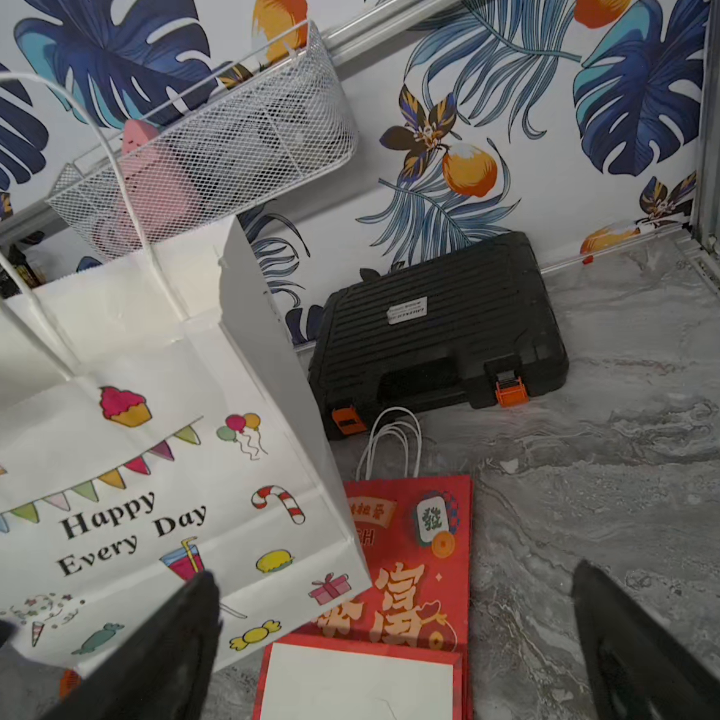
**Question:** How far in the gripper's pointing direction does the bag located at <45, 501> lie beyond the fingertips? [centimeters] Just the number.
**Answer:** 10.5

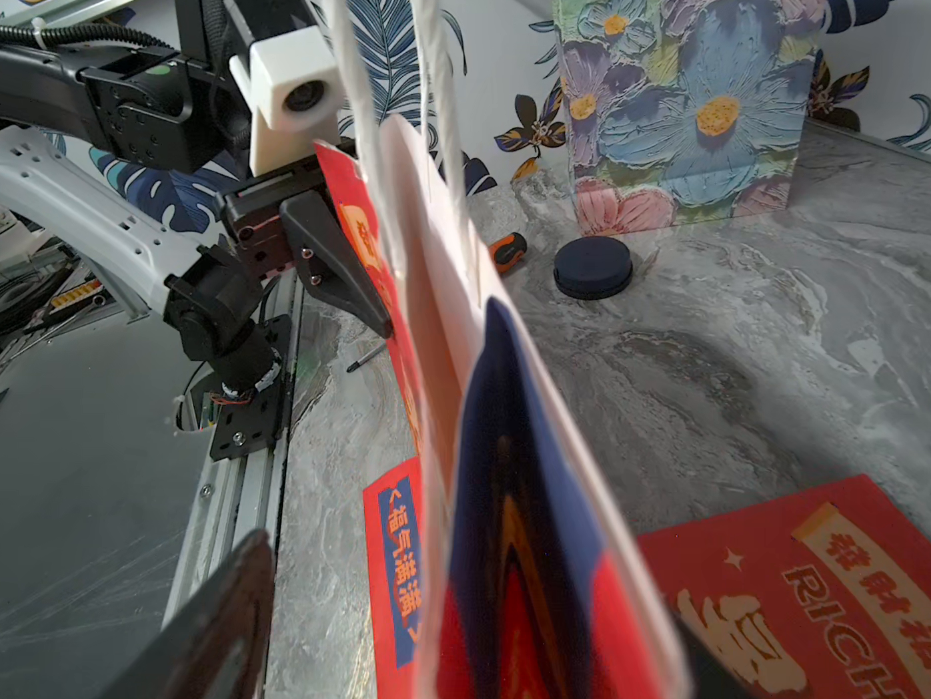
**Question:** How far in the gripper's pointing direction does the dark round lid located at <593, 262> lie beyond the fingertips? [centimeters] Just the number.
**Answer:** 38.9

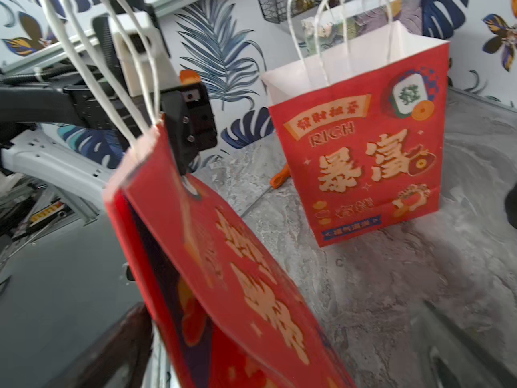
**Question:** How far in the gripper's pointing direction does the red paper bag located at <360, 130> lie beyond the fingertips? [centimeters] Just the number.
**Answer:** 26.7

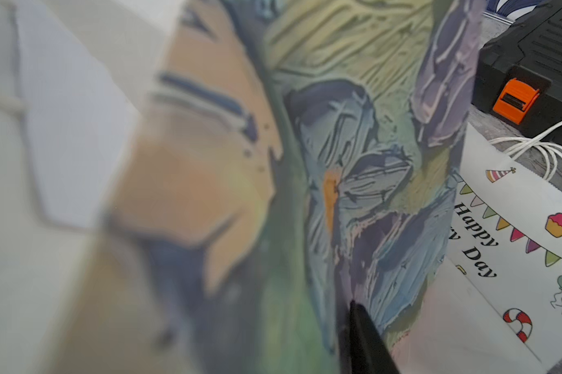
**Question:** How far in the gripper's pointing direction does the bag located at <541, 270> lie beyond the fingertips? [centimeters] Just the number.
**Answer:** 12.2

